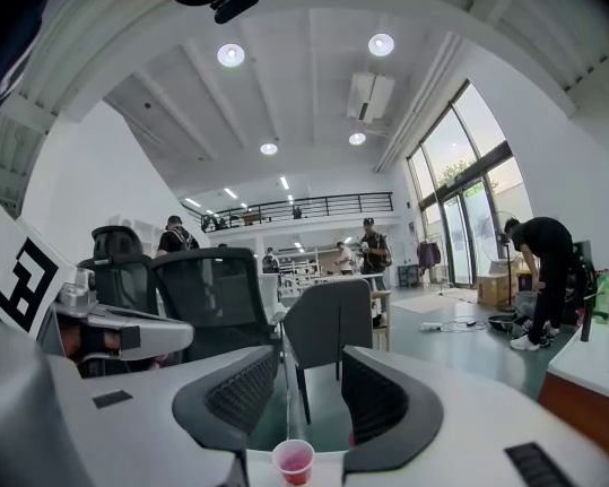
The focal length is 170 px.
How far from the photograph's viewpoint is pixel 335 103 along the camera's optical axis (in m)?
3.771

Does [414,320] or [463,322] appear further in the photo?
[414,320]

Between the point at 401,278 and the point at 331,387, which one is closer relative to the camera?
the point at 331,387

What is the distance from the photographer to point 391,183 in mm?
5286

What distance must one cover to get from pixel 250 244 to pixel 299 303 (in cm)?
506.8

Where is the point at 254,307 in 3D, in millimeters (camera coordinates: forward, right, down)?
(649, -203, 258)

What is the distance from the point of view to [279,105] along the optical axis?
3.804 meters

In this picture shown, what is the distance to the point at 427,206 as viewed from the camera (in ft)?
13.241

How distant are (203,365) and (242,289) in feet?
1.946

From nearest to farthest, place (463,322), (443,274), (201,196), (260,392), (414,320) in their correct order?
(260,392), (463,322), (414,320), (443,274), (201,196)

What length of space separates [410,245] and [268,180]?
15.934ft

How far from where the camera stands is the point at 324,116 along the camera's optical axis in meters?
4.194

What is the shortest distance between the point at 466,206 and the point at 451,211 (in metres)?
0.459

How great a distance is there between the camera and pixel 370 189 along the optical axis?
5402 mm

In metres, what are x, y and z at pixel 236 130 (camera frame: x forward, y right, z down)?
(4.186, -1.864, -3.138)

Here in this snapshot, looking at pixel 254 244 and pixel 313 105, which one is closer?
pixel 313 105

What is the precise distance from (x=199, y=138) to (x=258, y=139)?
1.705 metres

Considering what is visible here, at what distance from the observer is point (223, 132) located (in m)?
4.253

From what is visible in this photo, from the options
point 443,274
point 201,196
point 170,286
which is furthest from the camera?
point 201,196

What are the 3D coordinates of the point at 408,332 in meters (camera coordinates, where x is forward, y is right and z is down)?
(1.590, 1.178, 0.992)

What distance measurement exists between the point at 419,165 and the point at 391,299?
3904 millimetres

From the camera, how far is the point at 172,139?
12.636 feet

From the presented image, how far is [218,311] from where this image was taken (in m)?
0.621
